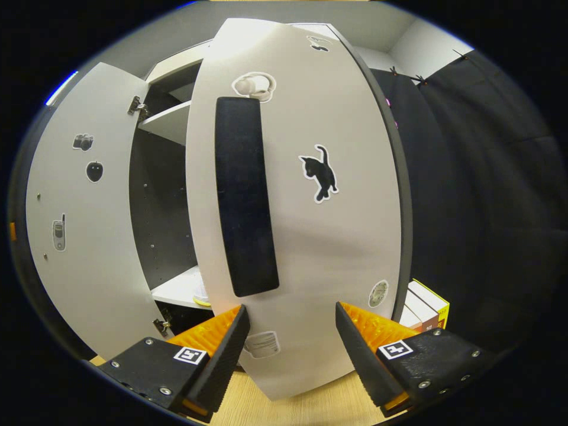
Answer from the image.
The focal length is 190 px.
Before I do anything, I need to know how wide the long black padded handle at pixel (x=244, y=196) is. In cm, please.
About 3.5 centimeters.

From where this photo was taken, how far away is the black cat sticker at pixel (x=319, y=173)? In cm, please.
It's 15.8 centimeters away.

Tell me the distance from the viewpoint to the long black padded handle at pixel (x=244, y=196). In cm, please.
Roughly 12.6 centimeters.

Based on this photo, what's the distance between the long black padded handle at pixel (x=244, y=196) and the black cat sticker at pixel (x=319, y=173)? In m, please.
~0.071 meters

